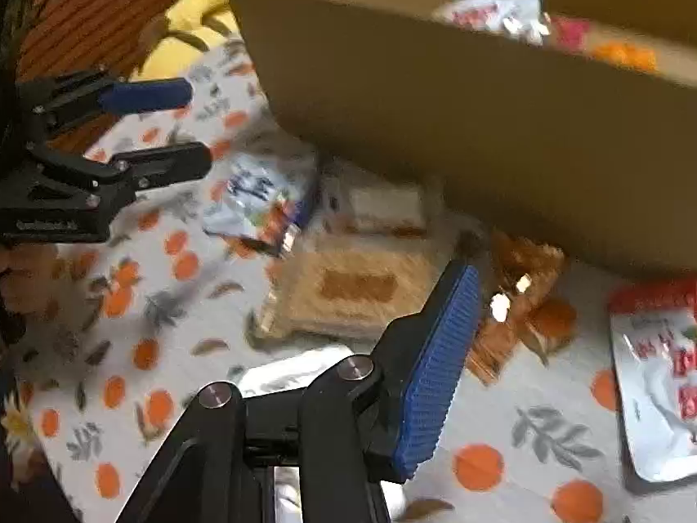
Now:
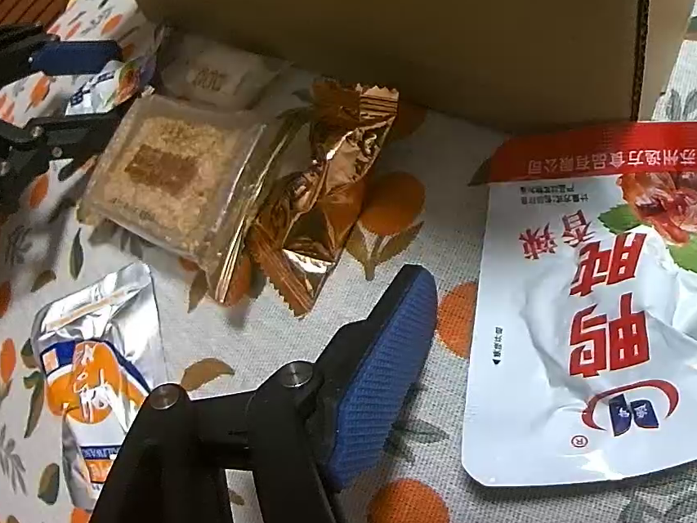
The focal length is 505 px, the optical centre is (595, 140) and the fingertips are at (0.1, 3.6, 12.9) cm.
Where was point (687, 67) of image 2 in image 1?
out of view
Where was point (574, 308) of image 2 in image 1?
[677, 384]
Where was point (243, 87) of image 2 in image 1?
[411, 217]
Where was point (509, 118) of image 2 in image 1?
[626, 265]
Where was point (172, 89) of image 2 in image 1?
[345, 218]
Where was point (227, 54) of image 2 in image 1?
[388, 187]
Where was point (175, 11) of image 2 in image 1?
[322, 134]
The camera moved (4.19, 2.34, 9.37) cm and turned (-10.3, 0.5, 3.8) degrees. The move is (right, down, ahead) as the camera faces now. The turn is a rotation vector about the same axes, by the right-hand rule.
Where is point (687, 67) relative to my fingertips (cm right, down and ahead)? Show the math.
Match in image 1: out of view, so can't triangulate
Depth ~ 16.8 cm
Right of the camera = (x - centre x) * depth / focal length = (687 - 595) * 16.8 / 505 = 3.1 cm
Down from the camera = (y - centre y) * depth / focal length = (67 - 140) * 16.8 / 505 = -2.4 cm
From the fingertips = (right, down, depth) - fingertips = (3.1, -2.4, 16.8) - (0.1, 3.6, 12.9) = (3.0, -6.0, 3.9) cm
Between the fingers? no
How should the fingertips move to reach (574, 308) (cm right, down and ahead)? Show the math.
Match in image 1: (677, 384)
Lens distortion: too large to triangulate
Depth ~ 10.6 cm
Right of the camera ~ -0.5 cm
Down from the camera ~ 3.7 cm
From the fingertips = (right, down, depth) - fingertips = (-0.5, 3.7, 10.6) - (0.1, 3.6, 12.9) = (-0.6, 0.1, -2.3) cm
Between the fingers? yes
